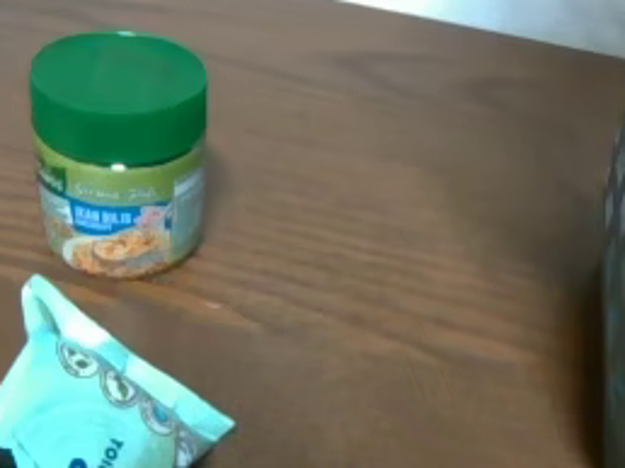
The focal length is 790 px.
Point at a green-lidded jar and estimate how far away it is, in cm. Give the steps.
Pixel: (117, 81)
Endpoints: (119, 32), (119, 277)
Size in the image = 277 - 32 = 245 px
Physical size ≈ 10.0 cm
Depth = focal length · physical size / size in the image = 790 · 10.0 / 245 = 32.2 cm
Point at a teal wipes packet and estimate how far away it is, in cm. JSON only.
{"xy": [105, 430], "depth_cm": 22.4}
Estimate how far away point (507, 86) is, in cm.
54.7
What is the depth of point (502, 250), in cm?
40.1
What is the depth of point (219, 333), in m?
0.32
